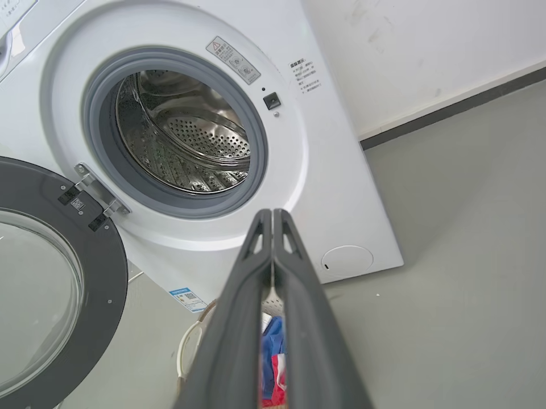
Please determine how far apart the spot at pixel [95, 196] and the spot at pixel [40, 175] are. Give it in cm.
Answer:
10.7
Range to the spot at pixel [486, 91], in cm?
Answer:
93.5
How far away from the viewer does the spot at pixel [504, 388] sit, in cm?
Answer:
42.9
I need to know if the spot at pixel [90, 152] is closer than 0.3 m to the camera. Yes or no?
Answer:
No.
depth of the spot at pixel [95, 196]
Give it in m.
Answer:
0.580
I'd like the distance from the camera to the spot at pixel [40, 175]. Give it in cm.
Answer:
49.1
